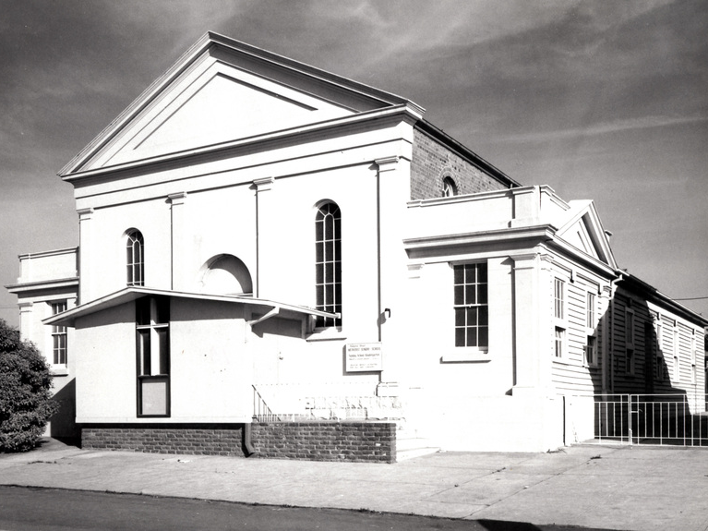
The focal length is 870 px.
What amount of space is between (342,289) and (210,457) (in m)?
5.30

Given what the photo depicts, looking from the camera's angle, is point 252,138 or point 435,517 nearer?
point 435,517

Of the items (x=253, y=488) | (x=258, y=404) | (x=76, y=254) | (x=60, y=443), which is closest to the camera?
(x=253, y=488)

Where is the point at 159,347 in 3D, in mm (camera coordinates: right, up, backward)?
(-4610, -1944, -20666)

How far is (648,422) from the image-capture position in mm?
26872

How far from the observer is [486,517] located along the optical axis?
11407mm

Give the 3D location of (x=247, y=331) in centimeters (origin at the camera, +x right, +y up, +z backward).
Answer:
(-236, -148, -1944)

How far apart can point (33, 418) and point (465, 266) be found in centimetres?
1120

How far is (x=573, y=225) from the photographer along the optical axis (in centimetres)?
2201

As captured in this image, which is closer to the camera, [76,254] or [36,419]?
[36,419]

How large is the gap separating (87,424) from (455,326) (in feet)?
30.8

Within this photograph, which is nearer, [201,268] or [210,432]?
[210,432]

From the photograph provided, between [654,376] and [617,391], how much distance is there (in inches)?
187

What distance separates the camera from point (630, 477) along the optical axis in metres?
14.2

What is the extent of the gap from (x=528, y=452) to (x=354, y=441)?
3805mm

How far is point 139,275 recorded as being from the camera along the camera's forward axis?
85.6 feet

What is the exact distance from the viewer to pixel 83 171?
26960 millimetres

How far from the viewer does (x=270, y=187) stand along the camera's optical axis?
23208 millimetres

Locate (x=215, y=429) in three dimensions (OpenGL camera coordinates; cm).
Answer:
(-308, -366, -1945)

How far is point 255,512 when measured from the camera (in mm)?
12298

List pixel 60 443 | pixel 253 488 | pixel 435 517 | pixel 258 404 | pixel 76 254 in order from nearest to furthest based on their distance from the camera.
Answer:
pixel 435 517
pixel 253 488
pixel 258 404
pixel 60 443
pixel 76 254

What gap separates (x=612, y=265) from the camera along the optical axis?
25.2 m

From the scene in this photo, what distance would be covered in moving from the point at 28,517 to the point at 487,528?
6.24 meters
